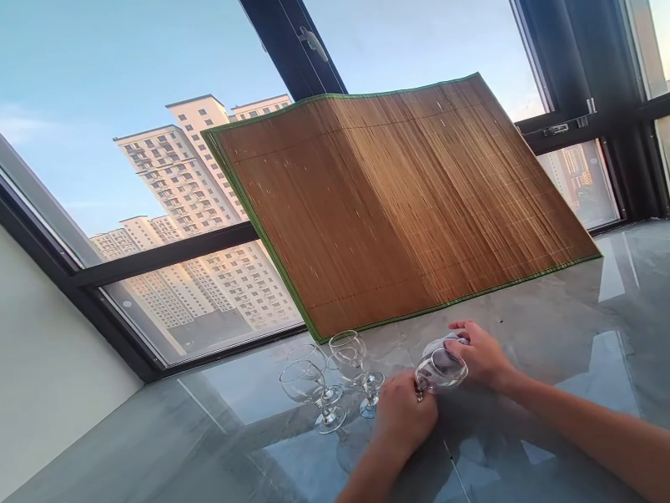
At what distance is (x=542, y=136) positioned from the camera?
2.193ft

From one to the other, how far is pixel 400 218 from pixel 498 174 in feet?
1.12

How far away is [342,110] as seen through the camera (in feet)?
2.27

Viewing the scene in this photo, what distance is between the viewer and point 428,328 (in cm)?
59.7

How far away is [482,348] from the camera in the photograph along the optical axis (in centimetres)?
34.2

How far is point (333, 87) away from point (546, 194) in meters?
0.72

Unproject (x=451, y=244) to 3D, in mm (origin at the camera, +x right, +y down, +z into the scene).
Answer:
(319, -24, 660)

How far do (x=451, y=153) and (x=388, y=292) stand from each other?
54.9 cm

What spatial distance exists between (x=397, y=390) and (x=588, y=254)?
2.351 feet

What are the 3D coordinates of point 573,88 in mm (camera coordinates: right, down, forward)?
(718, -661, 640)

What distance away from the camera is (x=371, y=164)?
680 mm

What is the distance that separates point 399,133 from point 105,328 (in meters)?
1.18

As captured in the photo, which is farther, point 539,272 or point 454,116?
point 454,116

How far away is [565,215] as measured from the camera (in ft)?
2.06

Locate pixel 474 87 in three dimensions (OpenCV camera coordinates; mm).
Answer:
(417, -659, 696)

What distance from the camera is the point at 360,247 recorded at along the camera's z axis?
0.70 metres

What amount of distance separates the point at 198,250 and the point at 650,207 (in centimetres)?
149.2

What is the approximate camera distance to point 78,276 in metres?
0.93

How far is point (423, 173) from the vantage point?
681 millimetres
